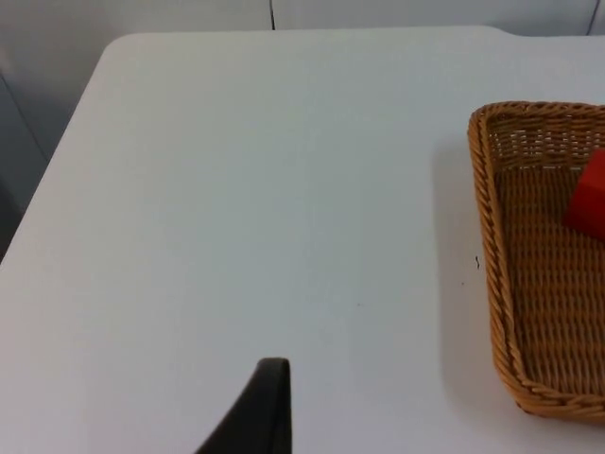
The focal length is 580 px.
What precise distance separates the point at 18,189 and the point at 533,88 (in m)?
0.810

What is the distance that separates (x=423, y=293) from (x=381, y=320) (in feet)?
0.145

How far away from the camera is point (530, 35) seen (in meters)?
0.750

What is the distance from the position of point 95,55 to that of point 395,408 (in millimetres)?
630

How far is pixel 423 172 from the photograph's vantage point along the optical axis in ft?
1.872

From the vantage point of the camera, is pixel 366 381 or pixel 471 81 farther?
pixel 471 81

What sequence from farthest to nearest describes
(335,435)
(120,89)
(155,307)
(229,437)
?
(120,89), (155,307), (335,435), (229,437)

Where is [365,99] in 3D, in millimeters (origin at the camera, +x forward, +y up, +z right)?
(652, 155, 67)

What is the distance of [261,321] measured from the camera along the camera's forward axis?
0.467 m

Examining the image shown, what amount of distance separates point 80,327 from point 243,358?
13.7 cm

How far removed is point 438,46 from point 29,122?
603mm

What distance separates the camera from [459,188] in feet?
1.817

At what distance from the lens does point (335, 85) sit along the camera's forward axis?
2.205 feet

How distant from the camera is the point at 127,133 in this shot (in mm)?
631

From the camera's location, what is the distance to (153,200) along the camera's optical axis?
0.562 m

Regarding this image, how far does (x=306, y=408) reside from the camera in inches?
16.47

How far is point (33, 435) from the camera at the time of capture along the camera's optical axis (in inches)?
16.25

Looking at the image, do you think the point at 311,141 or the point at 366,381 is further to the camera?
the point at 311,141

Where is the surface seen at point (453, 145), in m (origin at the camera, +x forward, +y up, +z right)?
(0.595, 0.094, 0.150)

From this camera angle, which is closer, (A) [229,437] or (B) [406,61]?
(A) [229,437]

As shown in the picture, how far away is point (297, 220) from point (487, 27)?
394 mm

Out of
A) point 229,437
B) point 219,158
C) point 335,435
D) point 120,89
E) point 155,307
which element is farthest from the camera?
point 120,89

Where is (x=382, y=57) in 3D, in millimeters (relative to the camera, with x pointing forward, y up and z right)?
(705, 218, 92)
